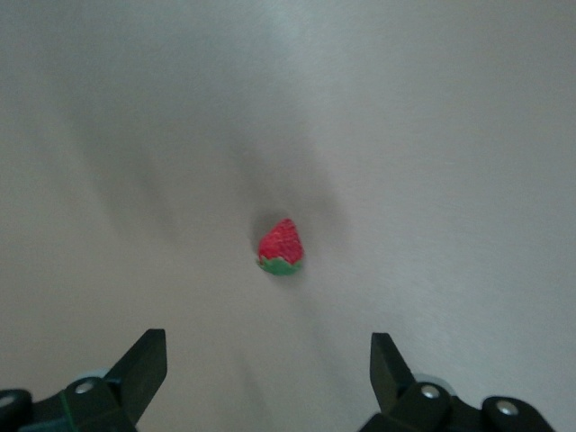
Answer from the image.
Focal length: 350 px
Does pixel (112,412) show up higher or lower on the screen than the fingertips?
lower
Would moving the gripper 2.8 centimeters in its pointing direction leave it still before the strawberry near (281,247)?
yes
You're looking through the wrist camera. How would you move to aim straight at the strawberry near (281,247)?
0.4 centimeters right and 4.0 centimeters up
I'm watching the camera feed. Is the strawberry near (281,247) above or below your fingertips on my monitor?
above
